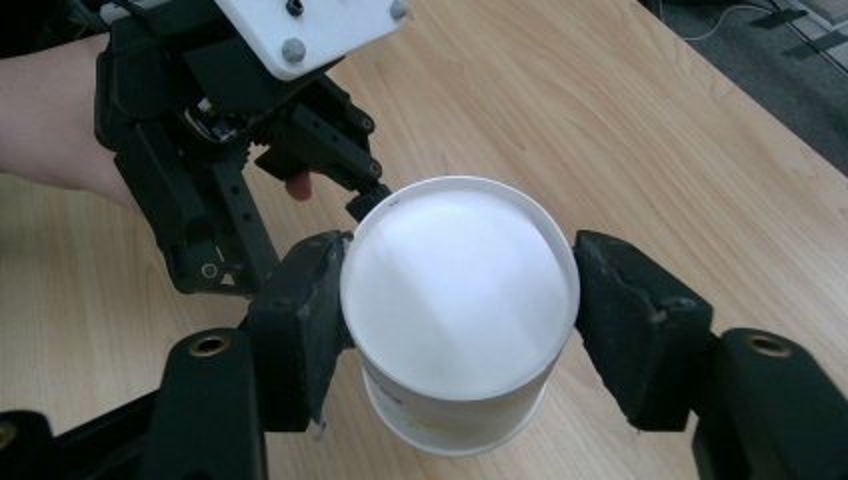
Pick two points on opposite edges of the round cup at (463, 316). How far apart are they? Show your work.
Actual size ≈ 4.7 cm
Edges: (343, 264), (556, 357)
Size in the image = sqrt((556 - 343)^2 + (357 - 264)^2) = 232 px
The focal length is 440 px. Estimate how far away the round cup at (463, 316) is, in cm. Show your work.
Depth = focal length * actual size / size in the image = 440 * 4.7 / 232 = 8.9 cm
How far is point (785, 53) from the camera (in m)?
1.268
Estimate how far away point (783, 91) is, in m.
1.206
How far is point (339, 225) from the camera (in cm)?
31.1
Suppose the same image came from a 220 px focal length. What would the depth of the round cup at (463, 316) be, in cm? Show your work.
Depth = focal length * actual size / size in the image = 220 * 4.7 / 232 = 4.5 cm
